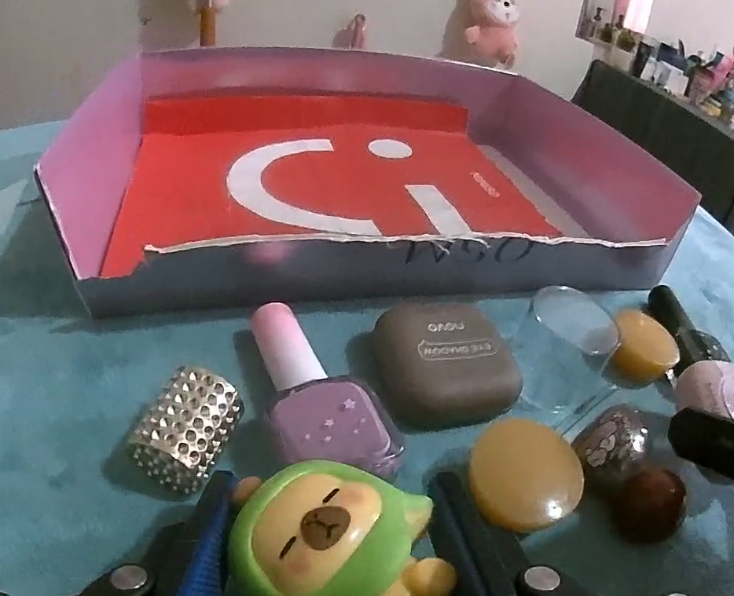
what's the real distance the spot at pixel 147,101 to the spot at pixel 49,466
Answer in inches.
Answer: 11.0 inches
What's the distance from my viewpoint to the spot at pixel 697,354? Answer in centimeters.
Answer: 19.2 centimeters
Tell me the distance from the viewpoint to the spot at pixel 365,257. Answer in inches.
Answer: 7.2 inches
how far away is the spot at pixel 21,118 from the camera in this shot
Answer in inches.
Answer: 39.9 inches
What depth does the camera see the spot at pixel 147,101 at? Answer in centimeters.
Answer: 31.1 centimeters
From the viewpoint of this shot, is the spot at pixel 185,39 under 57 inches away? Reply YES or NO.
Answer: YES
